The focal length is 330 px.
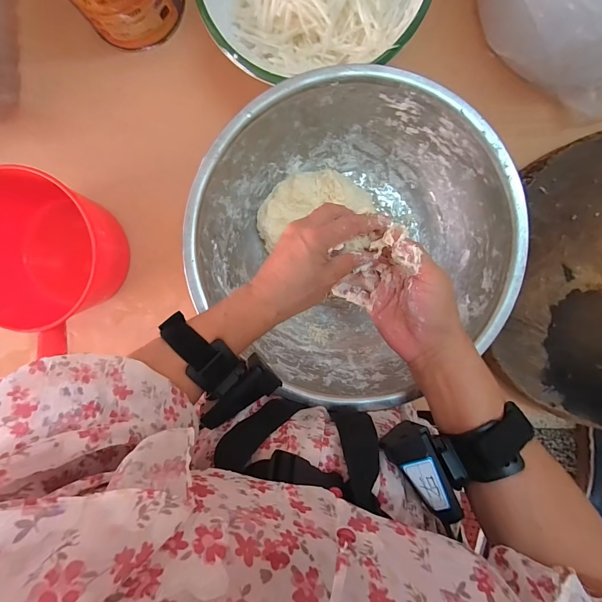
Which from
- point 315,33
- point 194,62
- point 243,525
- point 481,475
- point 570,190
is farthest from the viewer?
point 194,62

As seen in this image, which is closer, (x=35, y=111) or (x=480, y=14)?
(x=480, y=14)

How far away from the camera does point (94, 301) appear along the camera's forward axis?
0.407m

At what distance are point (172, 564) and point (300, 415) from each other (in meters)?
0.182

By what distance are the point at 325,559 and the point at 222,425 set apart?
160 millimetres

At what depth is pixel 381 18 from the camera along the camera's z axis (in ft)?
1.101

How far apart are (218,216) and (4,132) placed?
1.067ft

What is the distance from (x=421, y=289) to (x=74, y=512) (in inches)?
9.76

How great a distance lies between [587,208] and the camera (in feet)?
1.268

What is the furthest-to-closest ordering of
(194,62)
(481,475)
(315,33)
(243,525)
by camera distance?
(194,62), (315,33), (481,475), (243,525)

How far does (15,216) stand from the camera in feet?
1.423

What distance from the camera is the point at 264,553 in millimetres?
150

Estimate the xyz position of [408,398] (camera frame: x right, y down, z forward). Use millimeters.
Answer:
(114, 103, 353)

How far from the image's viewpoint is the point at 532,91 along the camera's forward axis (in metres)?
0.416

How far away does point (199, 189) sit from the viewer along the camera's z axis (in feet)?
1.127

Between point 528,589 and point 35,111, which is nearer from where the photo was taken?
point 528,589

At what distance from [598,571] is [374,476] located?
0.461 feet

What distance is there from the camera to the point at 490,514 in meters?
0.244

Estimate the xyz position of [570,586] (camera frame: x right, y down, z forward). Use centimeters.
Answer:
(12.6, 13.4, 15.5)

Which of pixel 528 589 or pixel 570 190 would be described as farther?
pixel 570 190

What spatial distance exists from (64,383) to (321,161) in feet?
1.183

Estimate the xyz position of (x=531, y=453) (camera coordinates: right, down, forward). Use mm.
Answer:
(168, 111, 241)

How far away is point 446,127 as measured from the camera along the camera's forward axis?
0.342m
